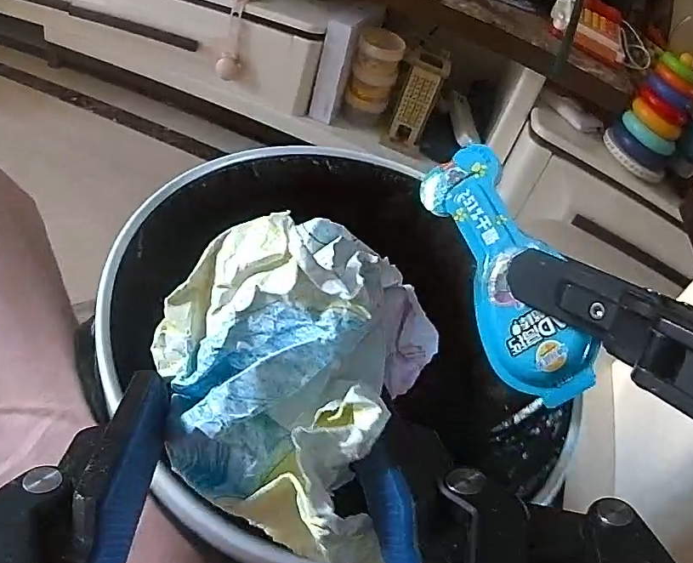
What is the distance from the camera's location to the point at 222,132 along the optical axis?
3.577 feet

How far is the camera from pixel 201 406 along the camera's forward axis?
9.8 centimetres

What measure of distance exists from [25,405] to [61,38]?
3.986 feet

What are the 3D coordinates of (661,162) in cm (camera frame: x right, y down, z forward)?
(59.4, -20.2, 82.9)

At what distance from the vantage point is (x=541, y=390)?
0.174m

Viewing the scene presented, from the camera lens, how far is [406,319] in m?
0.113

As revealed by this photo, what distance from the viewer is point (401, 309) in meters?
0.112

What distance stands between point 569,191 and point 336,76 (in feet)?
1.608

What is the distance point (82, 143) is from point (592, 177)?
1.012 meters

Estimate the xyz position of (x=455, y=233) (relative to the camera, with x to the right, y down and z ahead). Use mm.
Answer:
(58, -25, 274)

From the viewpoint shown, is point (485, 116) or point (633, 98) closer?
point (633, 98)

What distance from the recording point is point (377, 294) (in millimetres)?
108

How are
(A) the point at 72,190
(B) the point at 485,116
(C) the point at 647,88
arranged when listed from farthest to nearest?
1. (B) the point at 485,116
2. (A) the point at 72,190
3. (C) the point at 647,88

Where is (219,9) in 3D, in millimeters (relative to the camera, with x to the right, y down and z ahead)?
(-227, -521, 889)

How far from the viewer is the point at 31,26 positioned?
104.9 centimetres

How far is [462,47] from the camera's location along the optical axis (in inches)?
41.30

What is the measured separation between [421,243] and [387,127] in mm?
819

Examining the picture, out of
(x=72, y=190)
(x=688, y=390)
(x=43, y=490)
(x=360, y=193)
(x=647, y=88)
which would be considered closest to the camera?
(x=43, y=490)

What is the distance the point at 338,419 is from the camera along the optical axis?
96 millimetres

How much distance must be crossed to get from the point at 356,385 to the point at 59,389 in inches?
4.57

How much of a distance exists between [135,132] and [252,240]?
1056mm

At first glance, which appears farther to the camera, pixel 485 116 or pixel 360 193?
pixel 485 116

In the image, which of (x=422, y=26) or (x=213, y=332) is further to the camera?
(x=422, y=26)
